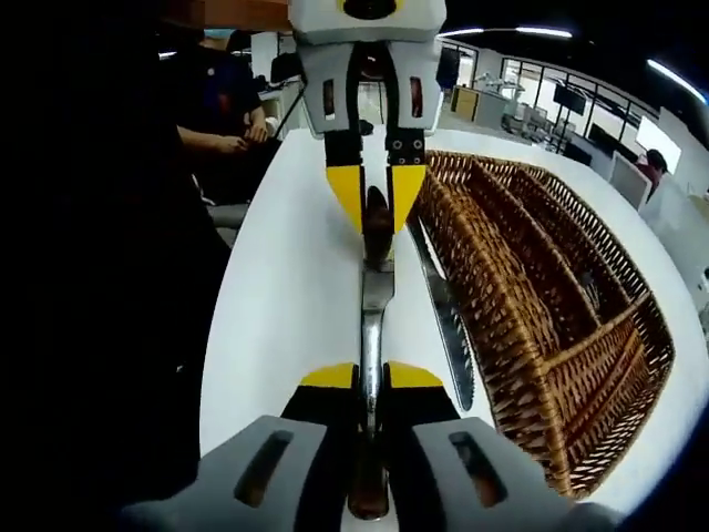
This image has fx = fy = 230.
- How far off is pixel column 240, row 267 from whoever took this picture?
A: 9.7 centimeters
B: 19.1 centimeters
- B
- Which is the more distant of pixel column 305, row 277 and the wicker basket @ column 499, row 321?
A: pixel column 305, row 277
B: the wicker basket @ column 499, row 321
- A
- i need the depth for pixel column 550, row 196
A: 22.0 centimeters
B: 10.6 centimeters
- A
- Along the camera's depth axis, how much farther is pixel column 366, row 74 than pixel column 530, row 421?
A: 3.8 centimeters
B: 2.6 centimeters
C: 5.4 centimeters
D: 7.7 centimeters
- C
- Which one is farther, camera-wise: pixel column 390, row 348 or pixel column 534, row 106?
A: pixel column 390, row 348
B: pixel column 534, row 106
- B
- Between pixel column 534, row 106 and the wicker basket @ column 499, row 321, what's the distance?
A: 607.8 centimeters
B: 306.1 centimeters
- A
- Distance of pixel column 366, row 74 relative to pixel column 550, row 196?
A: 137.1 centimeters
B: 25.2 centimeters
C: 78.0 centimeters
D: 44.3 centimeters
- B
